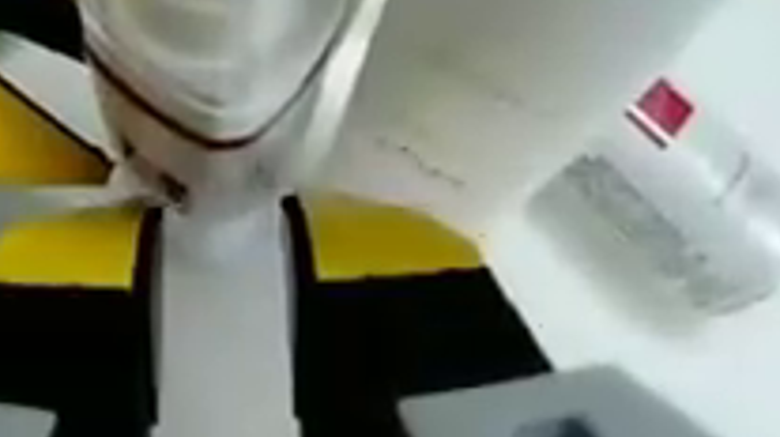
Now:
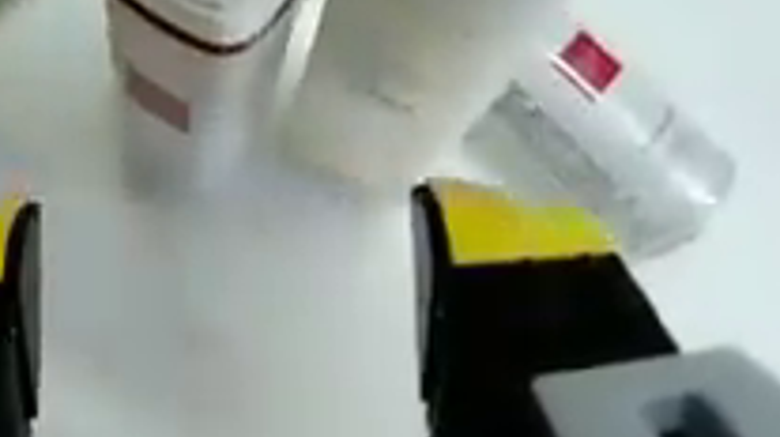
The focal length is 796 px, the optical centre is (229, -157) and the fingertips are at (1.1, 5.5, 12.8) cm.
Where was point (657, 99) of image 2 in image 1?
[732, 143]
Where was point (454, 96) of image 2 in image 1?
[515, 168]
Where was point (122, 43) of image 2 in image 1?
[116, 120]
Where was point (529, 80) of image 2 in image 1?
[601, 139]
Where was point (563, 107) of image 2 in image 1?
[633, 160]
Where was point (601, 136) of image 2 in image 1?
[672, 188]
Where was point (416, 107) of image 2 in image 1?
[467, 180]
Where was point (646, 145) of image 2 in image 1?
[720, 195]
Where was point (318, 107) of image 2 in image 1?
[348, 181]
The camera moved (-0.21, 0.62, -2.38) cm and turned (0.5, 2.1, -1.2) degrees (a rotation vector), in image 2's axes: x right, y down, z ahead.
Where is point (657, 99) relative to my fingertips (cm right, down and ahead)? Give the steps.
Match in image 1: (732, 143)
Lens distortion: too large to triangulate
Depth by eye: about 16.6 cm
Right of the camera: about 10.4 cm
Down from the camera: about 6.2 cm
Offset = (right, down, depth) - fingertips = (10.4, 6.2, 16.6) - (1.1, 5.5, 12.8) = (9.3, 0.7, 3.8) cm
Between the fingers? no
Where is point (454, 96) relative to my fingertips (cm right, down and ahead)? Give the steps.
Match in image 1: (515, 168)
Lens distortion: too large to triangulate
Depth by eye: about 13.6 cm
Right of the camera: about 4.1 cm
Down from the camera: about 4.6 cm
Offset = (right, down, depth) - fingertips = (4.1, 4.6, 13.6) - (1.1, 5.5, 12.8) = (3.0, -0.9, 0.8) cm
Between the fingers? maybe
